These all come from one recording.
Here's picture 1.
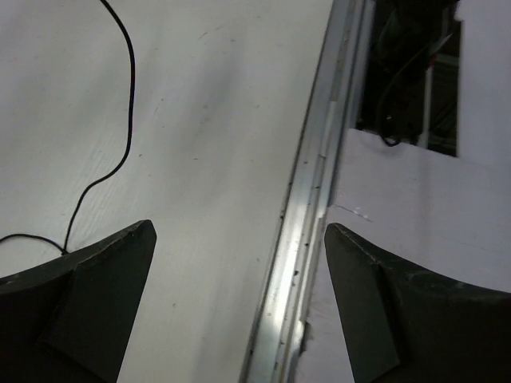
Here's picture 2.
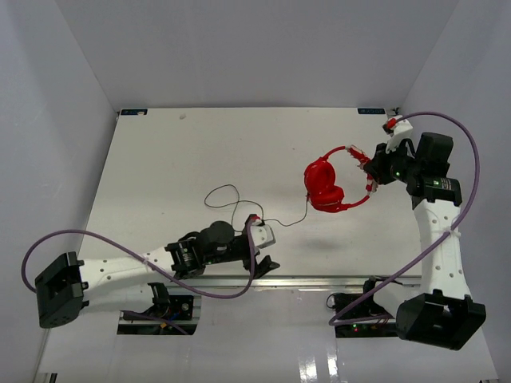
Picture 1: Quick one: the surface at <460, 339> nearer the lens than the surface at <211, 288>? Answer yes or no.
yes
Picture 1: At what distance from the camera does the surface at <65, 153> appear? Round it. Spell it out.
thirty-two centimetres
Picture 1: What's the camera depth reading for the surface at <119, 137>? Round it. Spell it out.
thirty-three centimetres
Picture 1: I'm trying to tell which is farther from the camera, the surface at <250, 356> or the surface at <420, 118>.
the surface at <420, 118>
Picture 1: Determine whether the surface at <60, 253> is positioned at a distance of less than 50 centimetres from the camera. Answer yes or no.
yes
